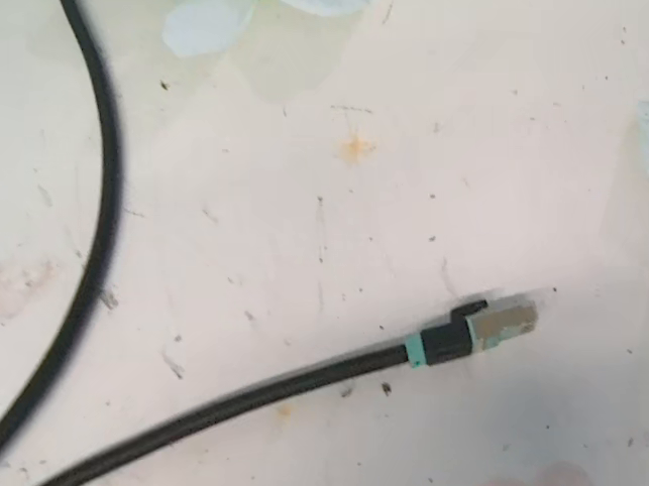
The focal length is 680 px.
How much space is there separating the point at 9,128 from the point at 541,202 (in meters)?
0.211

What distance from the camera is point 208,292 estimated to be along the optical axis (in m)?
0.251

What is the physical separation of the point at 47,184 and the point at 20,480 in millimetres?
109

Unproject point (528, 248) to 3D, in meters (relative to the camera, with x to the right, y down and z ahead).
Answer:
(0.075, 0.002, 0.238)

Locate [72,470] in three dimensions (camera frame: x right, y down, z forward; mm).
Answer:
(-74, 66, 219)

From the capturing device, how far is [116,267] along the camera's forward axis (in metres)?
0.263

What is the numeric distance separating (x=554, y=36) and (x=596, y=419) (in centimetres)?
16.1

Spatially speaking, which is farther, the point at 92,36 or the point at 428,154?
the point at 92,36

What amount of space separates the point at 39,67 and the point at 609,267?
245mm

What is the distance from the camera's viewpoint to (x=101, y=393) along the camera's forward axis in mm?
238

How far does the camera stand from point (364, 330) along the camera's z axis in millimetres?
233

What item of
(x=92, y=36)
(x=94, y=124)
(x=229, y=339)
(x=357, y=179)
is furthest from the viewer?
(x=92, y=36)

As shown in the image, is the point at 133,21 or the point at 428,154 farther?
the point at 133,21

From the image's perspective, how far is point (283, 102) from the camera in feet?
0.962

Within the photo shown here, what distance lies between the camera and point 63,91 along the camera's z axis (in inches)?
12.39

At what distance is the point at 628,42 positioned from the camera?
28.2cm

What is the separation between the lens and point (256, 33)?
31.6 cm

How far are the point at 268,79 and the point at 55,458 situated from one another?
6.24 inches

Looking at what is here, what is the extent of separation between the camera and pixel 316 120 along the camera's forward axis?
0.286m

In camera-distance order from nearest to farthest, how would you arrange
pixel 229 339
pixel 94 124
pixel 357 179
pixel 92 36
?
1. pixel 229 339
2. pixel 357 179
3. pixel 94 124
4. pixel 92 36

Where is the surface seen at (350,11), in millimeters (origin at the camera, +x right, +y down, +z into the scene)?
(16, -91, 315)

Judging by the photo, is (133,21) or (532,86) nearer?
(532,86)

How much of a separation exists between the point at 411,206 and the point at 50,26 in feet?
0.591
